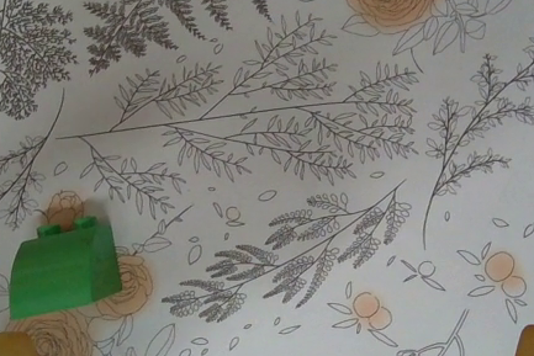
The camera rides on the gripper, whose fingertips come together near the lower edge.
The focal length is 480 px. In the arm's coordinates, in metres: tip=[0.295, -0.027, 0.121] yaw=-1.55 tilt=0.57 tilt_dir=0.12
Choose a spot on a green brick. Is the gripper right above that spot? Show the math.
Green brick: pixel (64, 265)
Spot straight below the gripper: (290, 289)
Error right in the image: about -0.084 m
Error up in the image: about 0.013 m
Image right, in the arm's axes = (cos(yaw), sin(yaw)) = (cos(-1.55), sin(-1.55)) = (0.021, -1.000)
Image up, in the arm's axes = (-sin(yaw), cos(yaw)) = (1.000, 0.021)
Move = error right * image right + error up * image up = -0.084 * (0.021, -1.000) + 0.013 * (1.000, 0.021) = (0.011, 0.084) m
Target = tip + move = (0.295, -0.027) + (0.011, 0.084) = (0.306, 0.057) m
Distance to move = sqrt(0.011^2 + 0.084^2) = 0.085 m
Lined up (within 0.02 m)? 0.085 >= 0.02, so no
